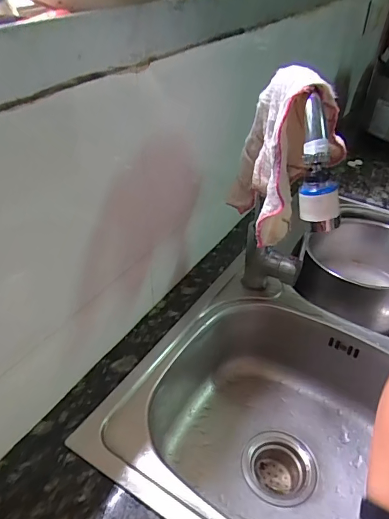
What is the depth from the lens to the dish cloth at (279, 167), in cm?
52.4
